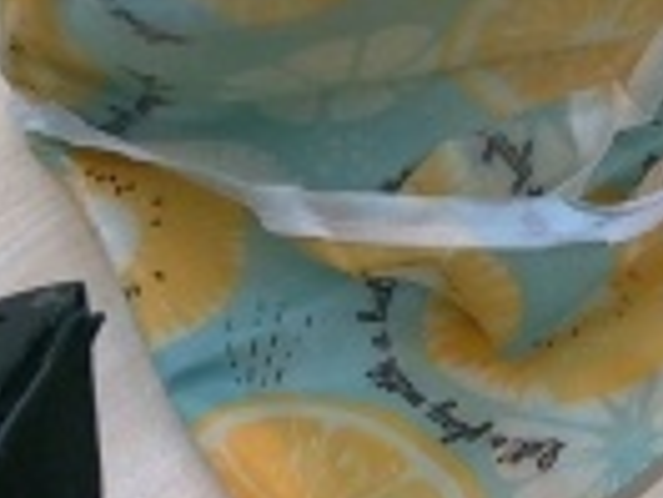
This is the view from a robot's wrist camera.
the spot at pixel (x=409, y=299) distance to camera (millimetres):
180
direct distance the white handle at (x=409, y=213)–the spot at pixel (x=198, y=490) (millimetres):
56
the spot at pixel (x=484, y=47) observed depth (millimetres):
176
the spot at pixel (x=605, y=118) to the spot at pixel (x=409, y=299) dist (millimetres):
44
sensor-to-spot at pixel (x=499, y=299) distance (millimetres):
166
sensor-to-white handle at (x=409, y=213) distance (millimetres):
166
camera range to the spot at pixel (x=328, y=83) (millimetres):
177
